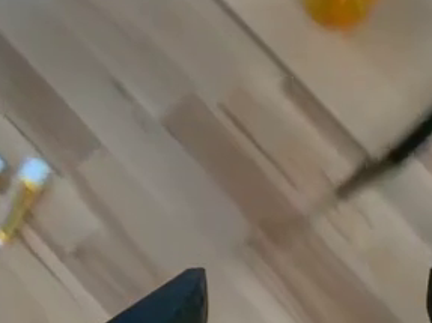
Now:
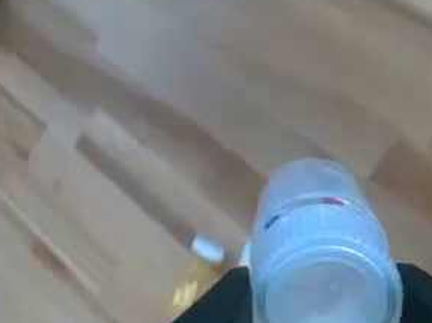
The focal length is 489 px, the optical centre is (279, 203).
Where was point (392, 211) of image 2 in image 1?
[174, 156]
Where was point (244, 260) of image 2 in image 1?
[26, 175]
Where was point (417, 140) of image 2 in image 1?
[209, 100]
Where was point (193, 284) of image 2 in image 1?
out of view
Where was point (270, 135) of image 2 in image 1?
[74, 61]
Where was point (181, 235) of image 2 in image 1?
out of view
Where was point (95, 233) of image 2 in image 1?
out of view
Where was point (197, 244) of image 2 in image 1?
out of view
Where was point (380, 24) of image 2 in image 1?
out of view
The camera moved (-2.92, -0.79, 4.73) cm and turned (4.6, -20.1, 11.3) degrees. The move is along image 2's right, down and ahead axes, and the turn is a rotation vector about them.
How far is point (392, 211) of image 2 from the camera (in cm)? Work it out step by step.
In image 1: (174, 156)
Lens distortion: small
Without the rotation = (174, 156) rotated by (-4.6, 20.1, -11.3) degrees = (343, 200)
Shift in x = 343 − 392 = -49 px
Pixels from centre = 343 − 279 = 64 px
Depth = (focal length × move right − pixels from centre × move ahead) ÷ shift = (489 × (-2.92) − 64 × 4.73) ÷ (-49) = (-1427.88 − 302.72) ÷ (-49) = -1730.6 ÷ (-49) = 35.3 cm
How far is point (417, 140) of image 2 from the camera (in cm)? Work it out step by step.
In image 1: (209, 100)
Lens distortion: small
Without the rotation = (209, 100) rotated by (-4.6, 20.1, -11.3) degrees = (366, 139)
Shift in x = 366 − 417 = -51 px
Pixels from centre = 366 − 279 = 87 px
Depth = (focal length × move right − pixels from centre × move ahead) ÷ shift = (489 × (-2.92) − 87 × 4.73) ÷ (-51) = (-1427.88 − 411.51) ÷ (-51) = -1839.39 ÷ (-51) = 36.1 cm
